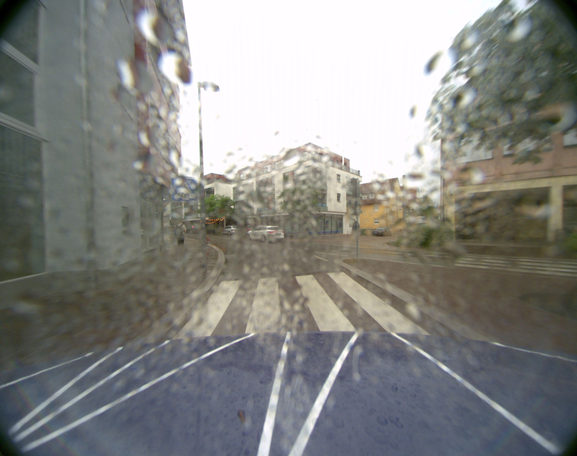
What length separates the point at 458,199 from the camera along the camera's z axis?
47.3 ft

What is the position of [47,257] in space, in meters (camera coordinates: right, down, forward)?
(-5.37, 0.61, 4.49)

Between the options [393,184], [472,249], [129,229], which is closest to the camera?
[129,229]

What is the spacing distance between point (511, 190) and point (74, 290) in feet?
59.0

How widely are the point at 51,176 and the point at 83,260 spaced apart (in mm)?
1960

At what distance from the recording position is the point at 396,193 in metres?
43.0

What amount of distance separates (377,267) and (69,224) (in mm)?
8516

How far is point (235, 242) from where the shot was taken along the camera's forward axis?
18307 mm

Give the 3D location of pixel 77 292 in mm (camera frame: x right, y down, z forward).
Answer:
(-4786, 1392, 4565)

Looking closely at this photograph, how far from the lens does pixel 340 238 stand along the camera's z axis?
79.5 ft

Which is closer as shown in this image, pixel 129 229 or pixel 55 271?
pixel 55 271

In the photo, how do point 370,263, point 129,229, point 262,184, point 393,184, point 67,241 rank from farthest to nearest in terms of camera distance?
point 393,184, point 262,184, point 370,263, point 129,229, point 67,241

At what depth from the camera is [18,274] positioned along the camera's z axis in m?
4.47

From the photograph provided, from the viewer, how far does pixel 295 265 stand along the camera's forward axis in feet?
26.6

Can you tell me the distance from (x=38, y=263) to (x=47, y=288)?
59cm

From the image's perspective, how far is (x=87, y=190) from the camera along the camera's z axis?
4561 mm

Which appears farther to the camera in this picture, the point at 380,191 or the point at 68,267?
the point at 380,191

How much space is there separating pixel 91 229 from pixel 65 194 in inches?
36.2

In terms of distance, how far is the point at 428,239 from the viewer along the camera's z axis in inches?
454

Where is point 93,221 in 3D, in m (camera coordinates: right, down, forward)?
(-4.44, -0.19, 4.60)

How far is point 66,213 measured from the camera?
4.52m

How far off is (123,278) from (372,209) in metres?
44.0

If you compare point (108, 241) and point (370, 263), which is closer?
point (108, 241)
